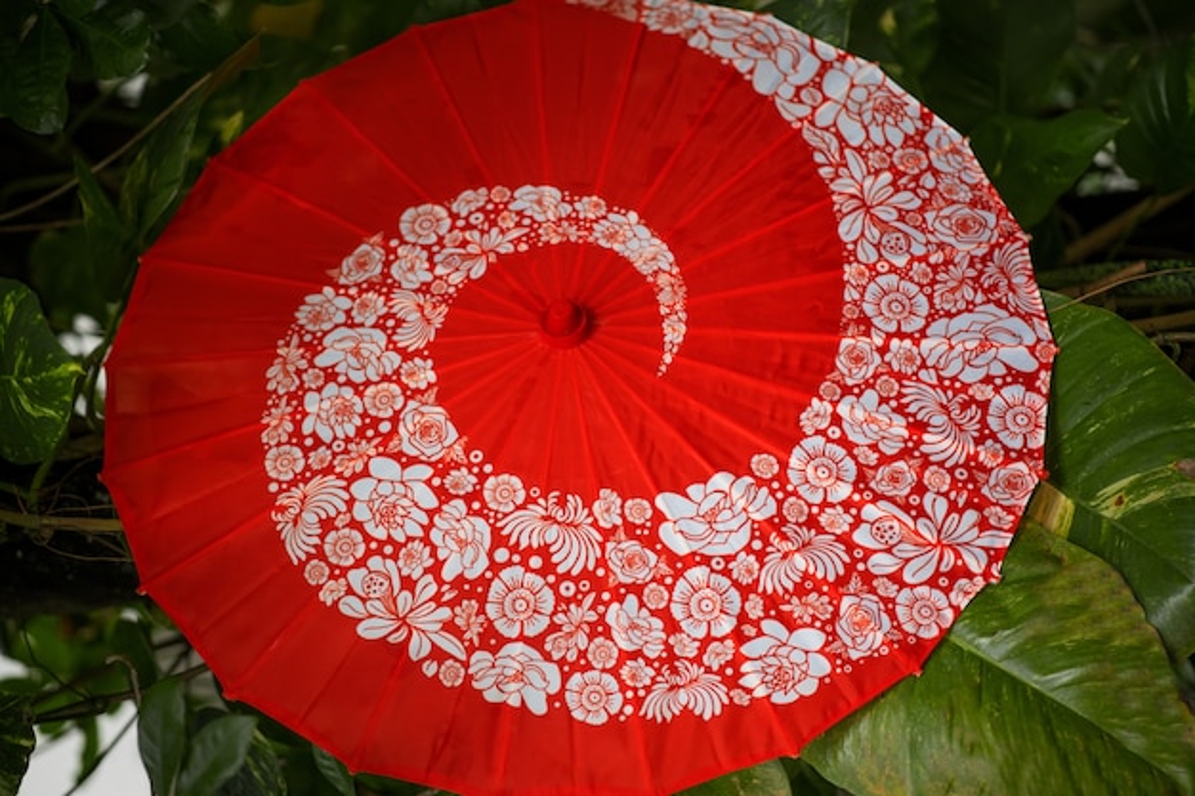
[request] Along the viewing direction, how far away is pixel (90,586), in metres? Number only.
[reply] 1.62
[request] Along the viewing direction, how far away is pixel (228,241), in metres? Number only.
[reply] 1.44
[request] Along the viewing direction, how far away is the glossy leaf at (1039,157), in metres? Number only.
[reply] 1.63
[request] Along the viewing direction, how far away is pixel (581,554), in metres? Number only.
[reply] 1.37
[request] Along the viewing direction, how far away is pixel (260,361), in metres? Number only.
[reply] 1.41
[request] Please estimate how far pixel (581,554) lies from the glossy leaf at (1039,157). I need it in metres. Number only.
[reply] 0.59
